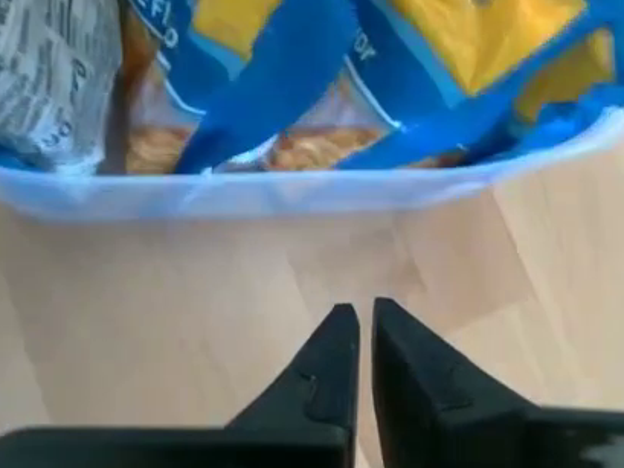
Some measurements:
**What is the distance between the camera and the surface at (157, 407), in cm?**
The camera is 16 cm from the surface at (157, 407).

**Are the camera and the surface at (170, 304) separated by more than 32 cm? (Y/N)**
N

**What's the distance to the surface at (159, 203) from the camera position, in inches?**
I'd estimate 6 in.

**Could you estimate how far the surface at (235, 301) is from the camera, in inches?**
Depth: 7 in.

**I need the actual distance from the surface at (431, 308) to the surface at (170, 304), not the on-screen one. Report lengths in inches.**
Estimated: 4 in.

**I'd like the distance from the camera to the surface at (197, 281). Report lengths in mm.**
That's 176 mm.

